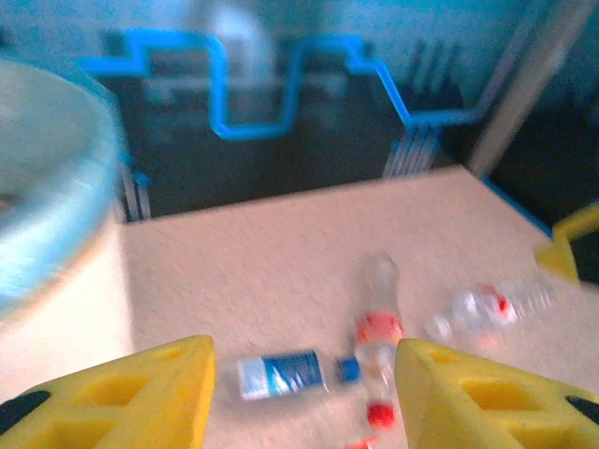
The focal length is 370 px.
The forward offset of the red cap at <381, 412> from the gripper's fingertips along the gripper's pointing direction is 19.5 cm.
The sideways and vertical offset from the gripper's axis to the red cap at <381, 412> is 8.5 cm to the right and 29.3 cm down.
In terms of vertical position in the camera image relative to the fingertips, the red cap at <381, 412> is further down.
